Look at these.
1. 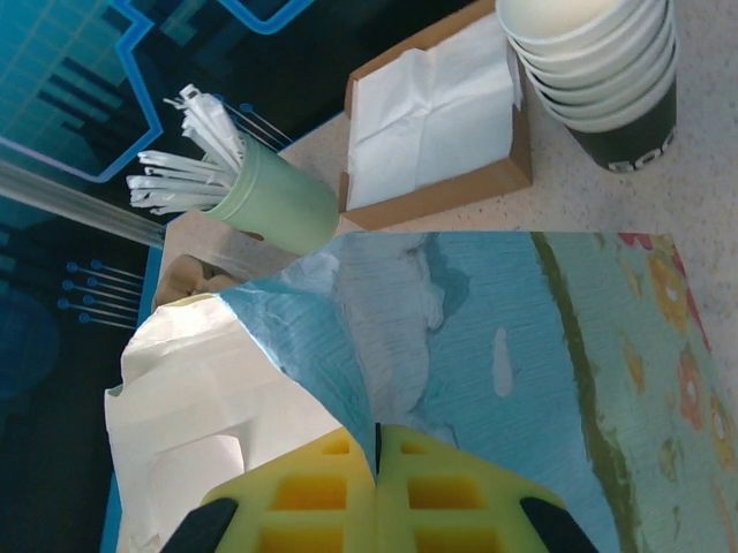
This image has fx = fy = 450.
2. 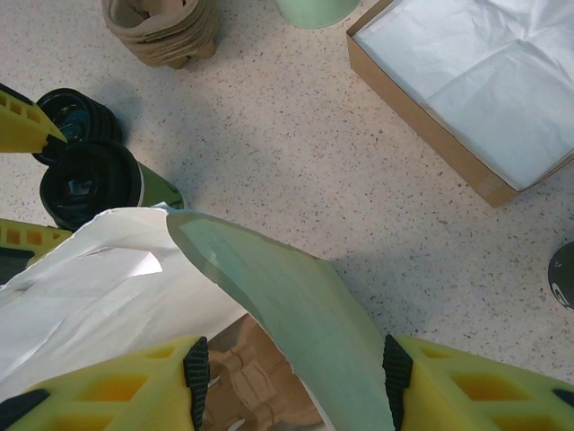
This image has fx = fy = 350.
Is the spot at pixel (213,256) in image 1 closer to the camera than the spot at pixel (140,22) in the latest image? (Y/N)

N

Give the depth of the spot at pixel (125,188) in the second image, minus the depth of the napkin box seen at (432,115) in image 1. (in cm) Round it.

-21 cm

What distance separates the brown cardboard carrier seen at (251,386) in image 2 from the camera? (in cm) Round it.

31 cm

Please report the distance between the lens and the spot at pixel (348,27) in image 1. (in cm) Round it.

57 cm

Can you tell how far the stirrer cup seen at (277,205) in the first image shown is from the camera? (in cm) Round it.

53 cm

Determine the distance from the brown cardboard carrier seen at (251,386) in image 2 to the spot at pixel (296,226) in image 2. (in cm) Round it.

15 cm

